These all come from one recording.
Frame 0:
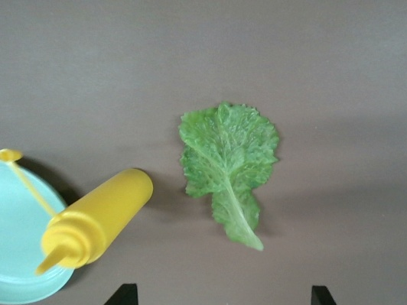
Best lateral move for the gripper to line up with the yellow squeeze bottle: left.
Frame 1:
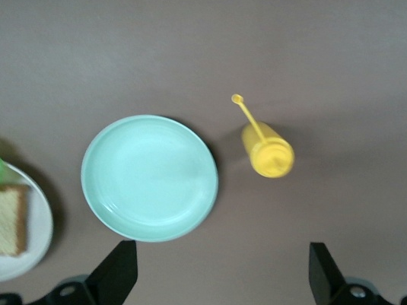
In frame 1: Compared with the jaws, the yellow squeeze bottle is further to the right in the image.
